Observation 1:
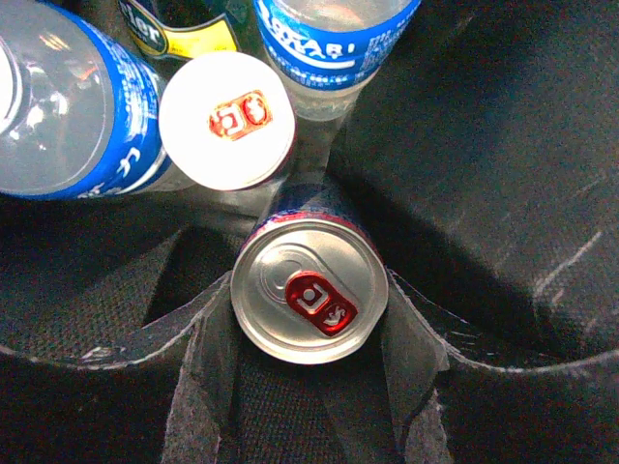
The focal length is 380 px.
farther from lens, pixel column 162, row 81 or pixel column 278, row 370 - Pixel column 162, row 81
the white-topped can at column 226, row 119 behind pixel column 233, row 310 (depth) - 0.021 metres
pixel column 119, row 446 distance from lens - 0.061 metres
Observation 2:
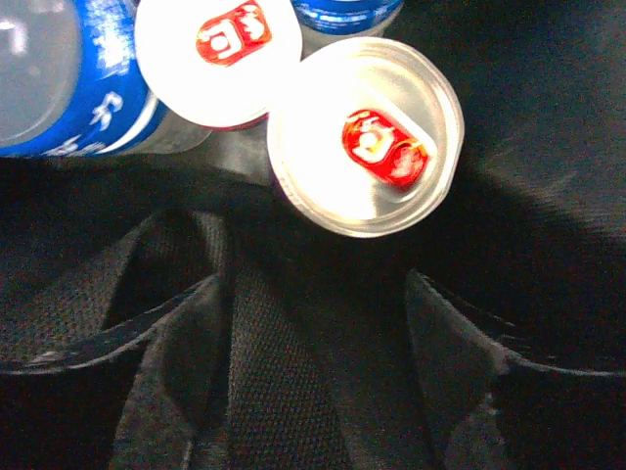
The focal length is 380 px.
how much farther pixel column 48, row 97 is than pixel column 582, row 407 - 0.044 metres
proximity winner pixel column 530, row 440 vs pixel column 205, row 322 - Pixel column 530, row 440
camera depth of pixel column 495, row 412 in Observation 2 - 0.080 metres
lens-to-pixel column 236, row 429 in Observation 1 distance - 0.118 metres
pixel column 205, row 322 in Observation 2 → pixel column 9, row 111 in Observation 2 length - 0.079 metres
